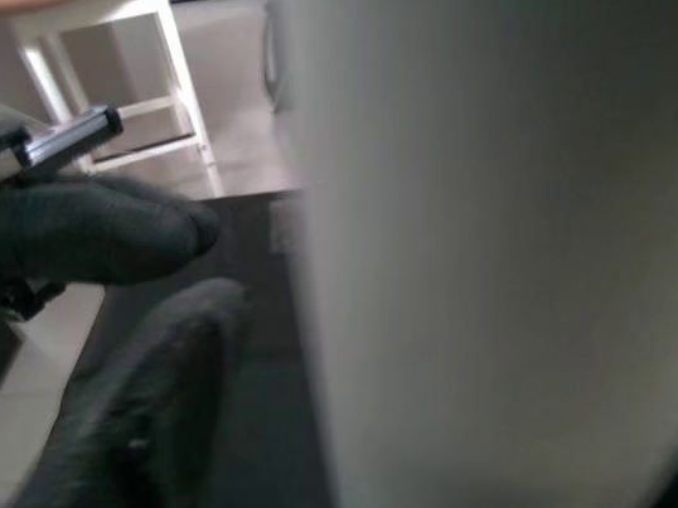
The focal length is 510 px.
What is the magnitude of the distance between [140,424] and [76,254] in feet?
0.292

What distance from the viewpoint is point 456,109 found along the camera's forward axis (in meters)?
0.038

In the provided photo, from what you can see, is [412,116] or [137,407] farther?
[137,407]

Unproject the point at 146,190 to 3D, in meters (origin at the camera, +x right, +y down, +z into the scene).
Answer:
(-0.053, -0.017, 0.138)

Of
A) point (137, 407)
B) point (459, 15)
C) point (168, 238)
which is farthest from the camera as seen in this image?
point (168, 238)

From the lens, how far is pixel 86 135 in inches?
6.91

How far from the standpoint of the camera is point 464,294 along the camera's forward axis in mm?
47

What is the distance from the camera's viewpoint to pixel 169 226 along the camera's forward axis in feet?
0.438

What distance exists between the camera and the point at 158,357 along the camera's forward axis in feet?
0.230

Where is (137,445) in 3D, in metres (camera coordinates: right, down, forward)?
(-0.024, 0.023, 0.062)

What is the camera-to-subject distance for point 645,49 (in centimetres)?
3.5

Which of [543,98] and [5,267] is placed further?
[5,267]

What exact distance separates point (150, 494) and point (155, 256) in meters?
0.081

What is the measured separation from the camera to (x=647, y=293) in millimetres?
47

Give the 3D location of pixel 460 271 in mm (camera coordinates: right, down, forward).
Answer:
(11, 2, 46)

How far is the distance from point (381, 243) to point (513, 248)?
11 millimetres

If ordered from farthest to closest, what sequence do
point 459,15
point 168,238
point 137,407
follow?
1. point 168,238
2. point 137,407
3. point 459,15

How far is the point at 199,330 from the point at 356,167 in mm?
47

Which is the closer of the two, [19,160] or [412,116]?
[412,116]

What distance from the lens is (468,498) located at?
0.207 ft

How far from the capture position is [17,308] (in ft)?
0.513
